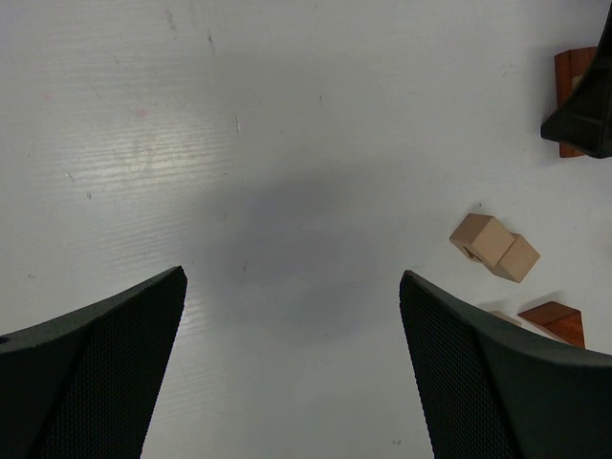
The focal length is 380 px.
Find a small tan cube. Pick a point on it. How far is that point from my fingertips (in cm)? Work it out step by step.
Where the fingertips would meet: pixel (289, 276), depth ≈ 14.9 cm
Small tan cube: pixel (483, 239), depth ≈ 29.1 cm
Forward = object depth - fingertip depth = 29.1 - 14.9 = 14.2 cm
Right of the fingertips ≈ 14.6 cm
Down from the fingertips ≈ -1.2 cm
Total distance = sqrt(forward^2 + right^2 + down^2) = sqrt(14.2^2 + 14.6^2 + (-1.2)^2) = 20.4 cm
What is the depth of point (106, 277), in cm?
25.7
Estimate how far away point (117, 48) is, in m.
0.241
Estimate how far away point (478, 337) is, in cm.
8.3
